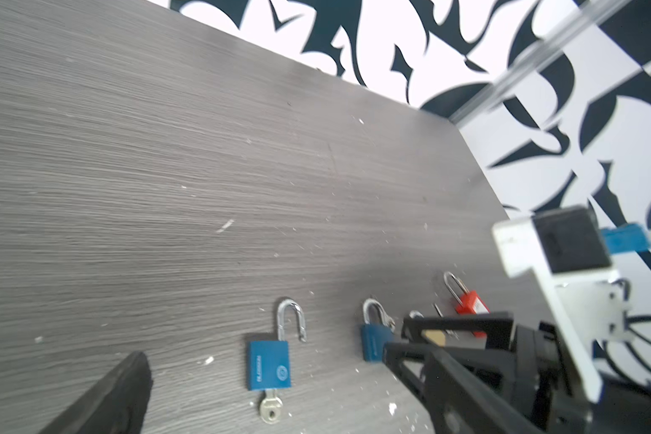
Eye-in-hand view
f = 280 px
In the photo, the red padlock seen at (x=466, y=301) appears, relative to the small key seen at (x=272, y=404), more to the right.
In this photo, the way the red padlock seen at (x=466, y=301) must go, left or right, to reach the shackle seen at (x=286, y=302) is left.
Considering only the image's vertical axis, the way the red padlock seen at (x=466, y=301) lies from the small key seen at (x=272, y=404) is up.
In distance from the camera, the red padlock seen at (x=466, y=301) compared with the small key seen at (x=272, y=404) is farther.
